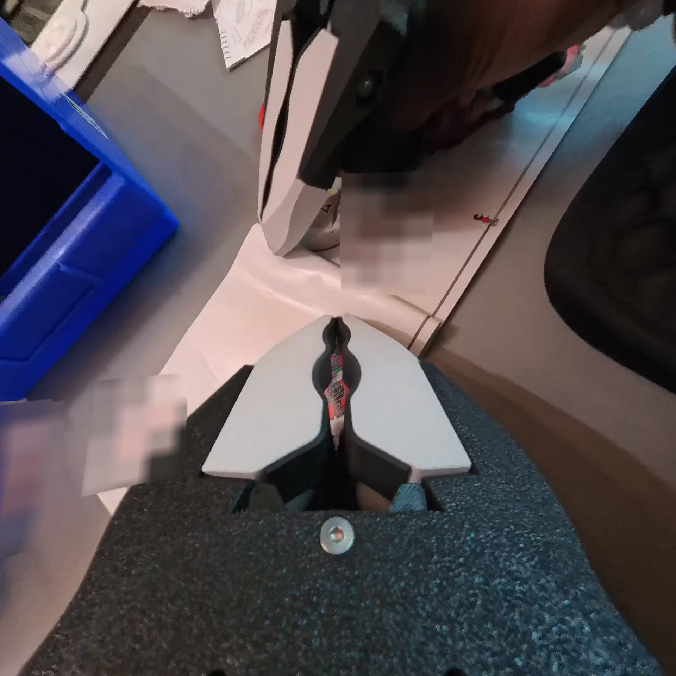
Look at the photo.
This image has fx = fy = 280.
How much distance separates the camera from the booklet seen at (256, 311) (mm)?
164 mm
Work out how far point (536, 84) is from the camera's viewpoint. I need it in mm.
122 mm
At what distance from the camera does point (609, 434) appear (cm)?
10 cm
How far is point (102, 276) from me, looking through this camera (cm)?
18 cm
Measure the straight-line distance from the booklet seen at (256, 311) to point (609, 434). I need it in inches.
7 in
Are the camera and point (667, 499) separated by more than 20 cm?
No
